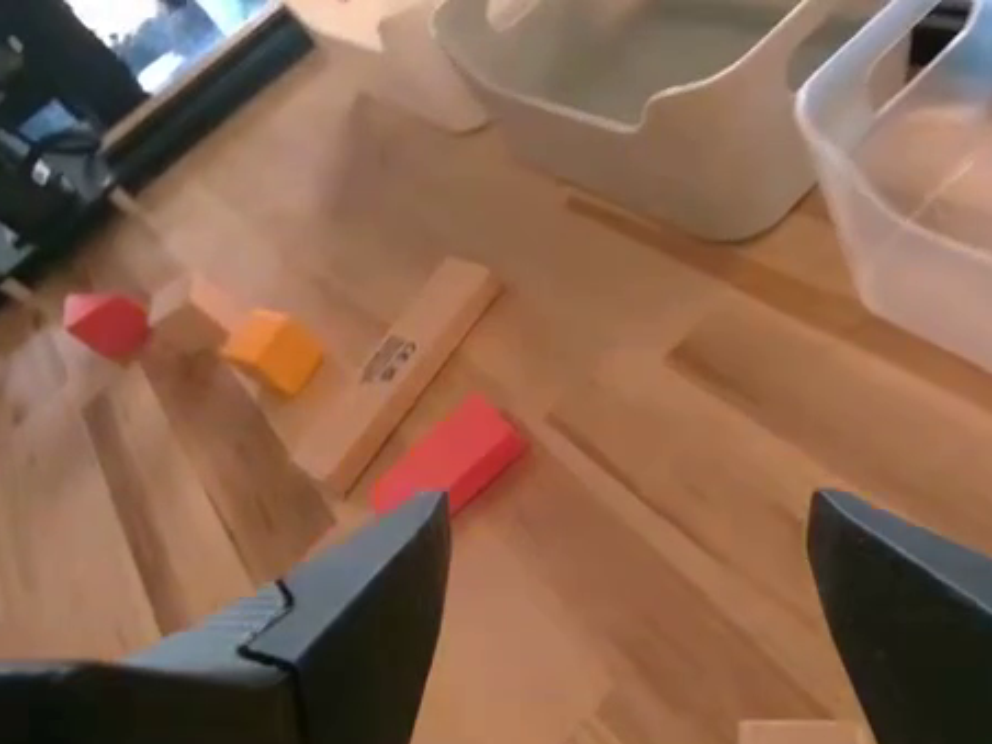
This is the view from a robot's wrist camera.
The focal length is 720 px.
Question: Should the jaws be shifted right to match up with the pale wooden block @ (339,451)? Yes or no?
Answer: no

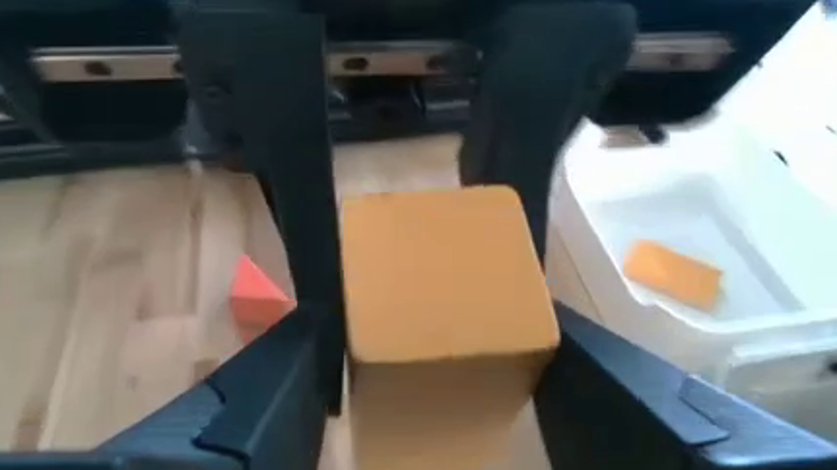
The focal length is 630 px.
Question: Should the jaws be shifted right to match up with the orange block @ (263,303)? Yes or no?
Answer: no

